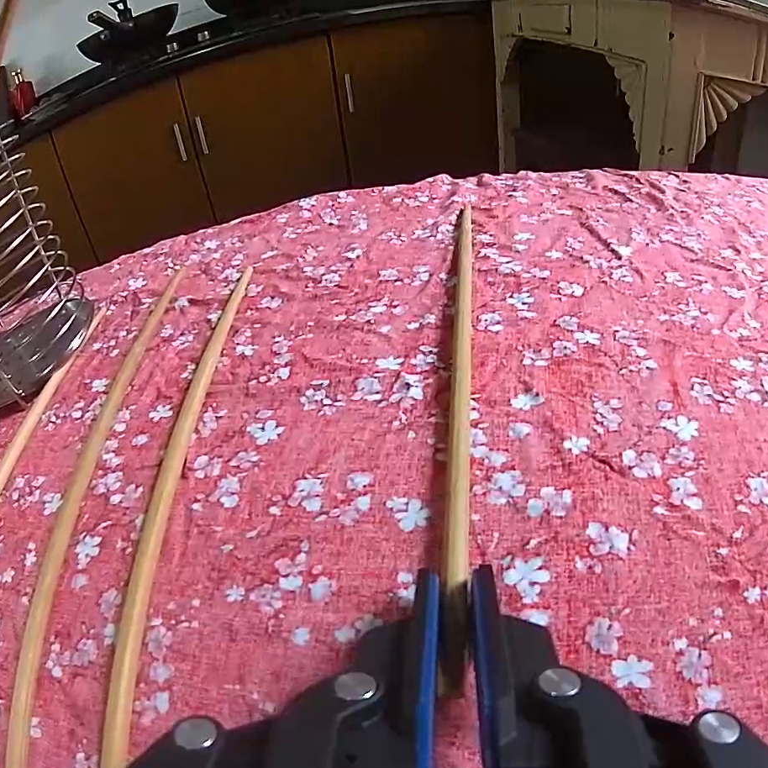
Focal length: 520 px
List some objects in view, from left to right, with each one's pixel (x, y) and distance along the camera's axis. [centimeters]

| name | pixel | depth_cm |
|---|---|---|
| brown kitchen cabinet | [129, 164] | 94.8 |
| brown kitchen cabinet | [265, 125] | 100.7 |
| brown kitchen cabinet | [416, 97] | 105.4 |

